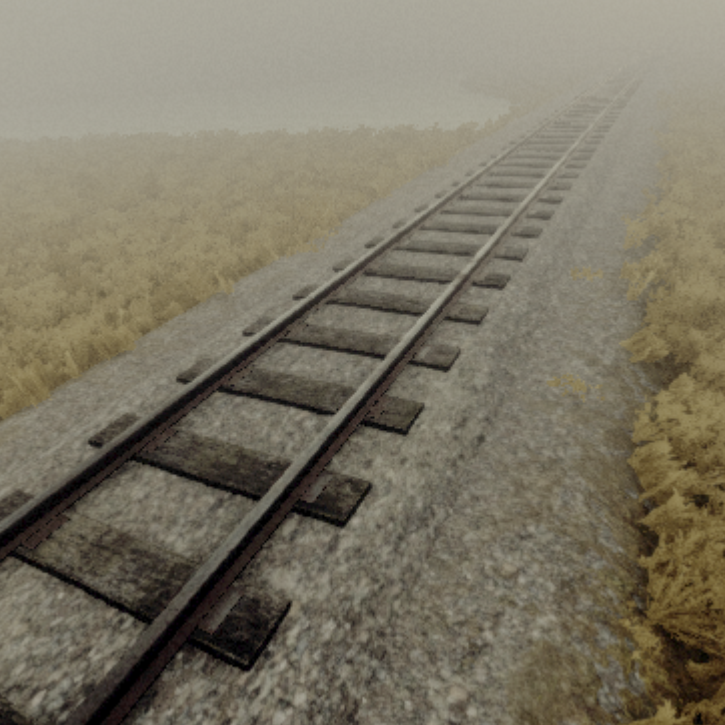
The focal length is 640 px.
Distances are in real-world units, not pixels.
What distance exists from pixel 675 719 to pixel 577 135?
19.0 m

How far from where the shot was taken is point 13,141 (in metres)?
29.3

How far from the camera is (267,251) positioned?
10775mm

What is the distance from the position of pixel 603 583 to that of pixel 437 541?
1.07 meters

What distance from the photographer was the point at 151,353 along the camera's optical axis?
758cm

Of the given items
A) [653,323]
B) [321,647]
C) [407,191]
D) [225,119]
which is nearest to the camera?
[321,647]

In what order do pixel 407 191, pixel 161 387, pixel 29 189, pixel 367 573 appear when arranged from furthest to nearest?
pixel 29 189 > pixel 407 191 > pixel 161 387 > pixel 367 573

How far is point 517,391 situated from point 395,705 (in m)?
3.53

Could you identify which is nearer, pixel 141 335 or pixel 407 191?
pixel 141 335

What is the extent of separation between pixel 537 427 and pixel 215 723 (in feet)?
12.1

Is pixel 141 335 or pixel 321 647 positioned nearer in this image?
pixel 321 647

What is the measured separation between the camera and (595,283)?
30.1 ft

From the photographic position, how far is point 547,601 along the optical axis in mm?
4416

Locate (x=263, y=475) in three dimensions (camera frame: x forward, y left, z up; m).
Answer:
(5.15, 0.79, -0.86)

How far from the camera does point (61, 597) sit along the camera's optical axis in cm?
416

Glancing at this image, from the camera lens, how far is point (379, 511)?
4.88 meters

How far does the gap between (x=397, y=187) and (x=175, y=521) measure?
12.7 metres

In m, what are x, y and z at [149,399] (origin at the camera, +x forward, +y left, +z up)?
(6.32, 2.14, -0.35)

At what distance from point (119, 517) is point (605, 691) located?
10.8ft

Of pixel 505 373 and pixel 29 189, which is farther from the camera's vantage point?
pixel 29 189

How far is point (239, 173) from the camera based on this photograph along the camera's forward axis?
60.2ft
